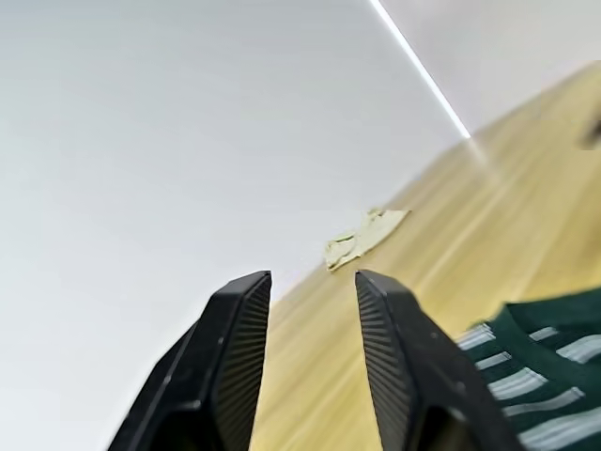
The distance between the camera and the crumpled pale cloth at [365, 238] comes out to 68.9 centimetres.
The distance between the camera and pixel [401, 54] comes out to 83.6 centimetres.
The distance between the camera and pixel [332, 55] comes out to 76.7 centimetres.
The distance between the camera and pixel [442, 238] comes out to 43.3 centimetres.
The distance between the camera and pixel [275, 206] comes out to 69.4 centimetres.
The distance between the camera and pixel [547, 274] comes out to 24.7 centimetres.
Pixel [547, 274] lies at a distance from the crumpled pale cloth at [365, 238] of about 44.8 centimetres.
